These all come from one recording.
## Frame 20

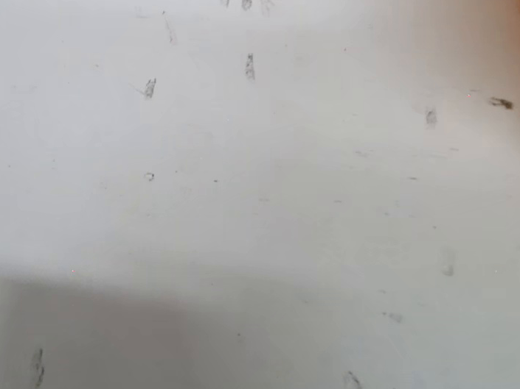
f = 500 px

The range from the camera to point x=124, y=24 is 209 millimeters.
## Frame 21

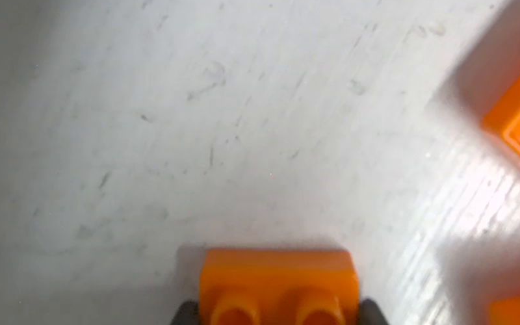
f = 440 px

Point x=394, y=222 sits 99 millimeters from the camera.
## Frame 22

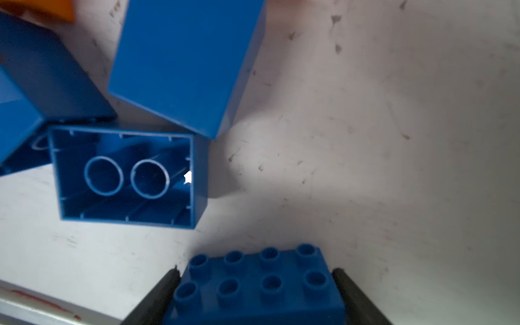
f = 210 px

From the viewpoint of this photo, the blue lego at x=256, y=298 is 75 millimeters away.
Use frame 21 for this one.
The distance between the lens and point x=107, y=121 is 97 millimeters.
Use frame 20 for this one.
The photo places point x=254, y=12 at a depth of 219 millimeters.
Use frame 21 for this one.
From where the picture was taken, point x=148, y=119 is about 96 millimeters away.
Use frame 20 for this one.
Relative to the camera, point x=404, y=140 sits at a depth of 198 millimeters.
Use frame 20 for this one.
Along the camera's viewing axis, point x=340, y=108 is 201 millimeters out.
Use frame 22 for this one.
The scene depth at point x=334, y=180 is 93 millimeters.
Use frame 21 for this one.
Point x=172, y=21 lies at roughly 91 millimeters from the camera.
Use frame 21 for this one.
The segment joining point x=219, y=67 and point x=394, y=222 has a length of 49 millimeters.
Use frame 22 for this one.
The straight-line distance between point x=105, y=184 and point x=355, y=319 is 95 millimeters.
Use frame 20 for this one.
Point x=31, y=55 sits 196 millimeters from the camera.
